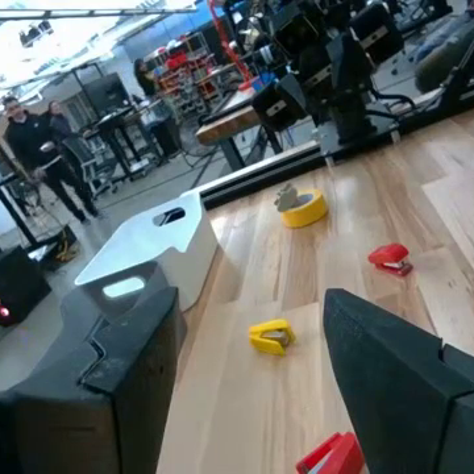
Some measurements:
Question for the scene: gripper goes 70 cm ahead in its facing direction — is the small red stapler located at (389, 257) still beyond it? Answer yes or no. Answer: No.
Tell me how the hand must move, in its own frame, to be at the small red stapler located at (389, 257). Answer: Right 14.7 cm / down 9.5 cm / forward 27.4 cm.
